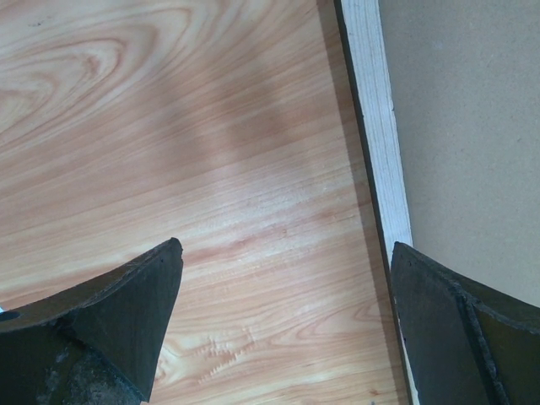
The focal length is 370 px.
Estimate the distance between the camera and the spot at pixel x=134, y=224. ~9 inches.
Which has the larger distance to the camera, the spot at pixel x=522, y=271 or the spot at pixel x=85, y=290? The spot at pixel x=522, y=271.
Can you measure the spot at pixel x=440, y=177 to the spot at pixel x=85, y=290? ~7 inches.
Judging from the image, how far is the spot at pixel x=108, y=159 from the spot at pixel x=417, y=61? ~7 inches.
